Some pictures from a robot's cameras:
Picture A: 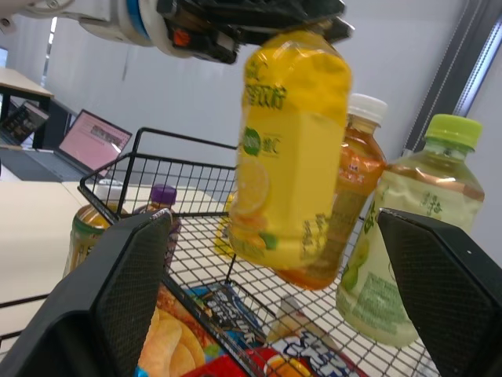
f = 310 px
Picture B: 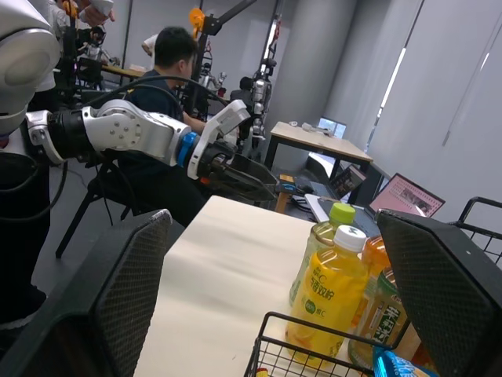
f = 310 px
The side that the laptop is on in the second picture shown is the right.
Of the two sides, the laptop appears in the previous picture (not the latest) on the left.
